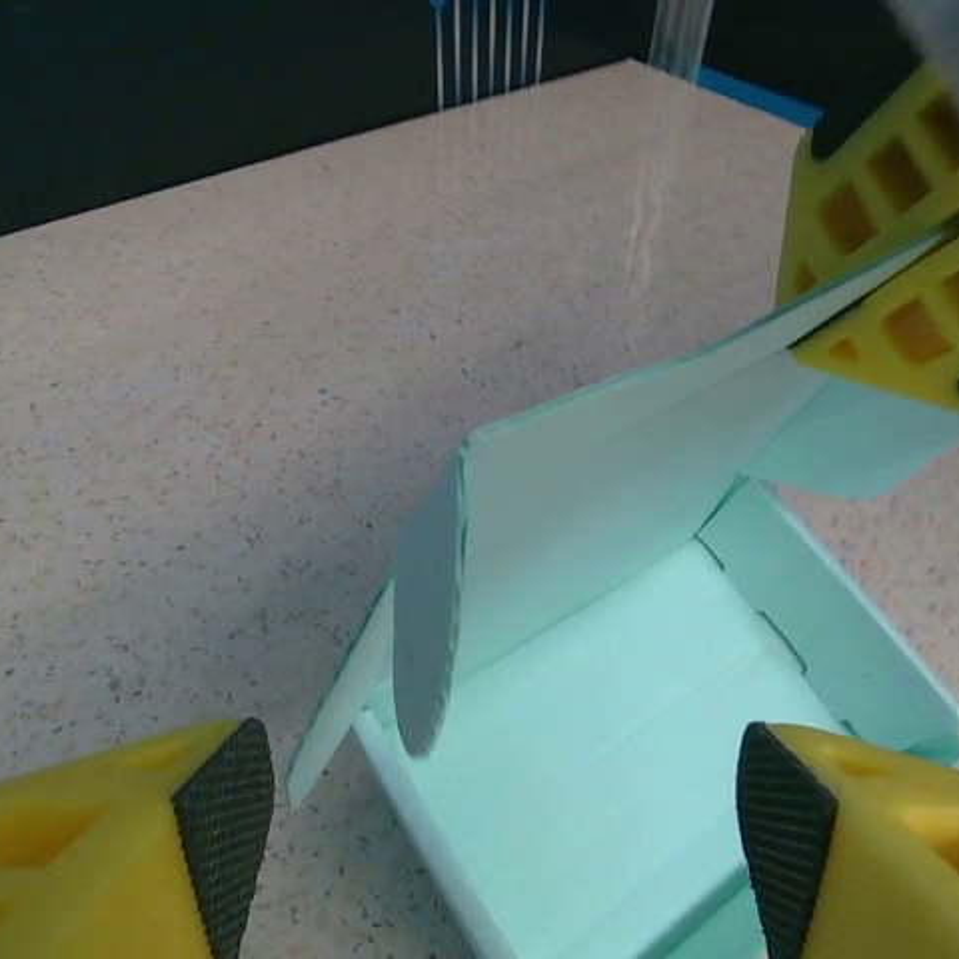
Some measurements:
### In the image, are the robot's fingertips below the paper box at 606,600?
yes

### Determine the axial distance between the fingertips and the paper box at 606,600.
17.2 centimeters

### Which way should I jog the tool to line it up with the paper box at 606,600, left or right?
right

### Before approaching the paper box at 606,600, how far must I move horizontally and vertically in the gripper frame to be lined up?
right by 3.8 centimeters, down by 10.0 centimeters

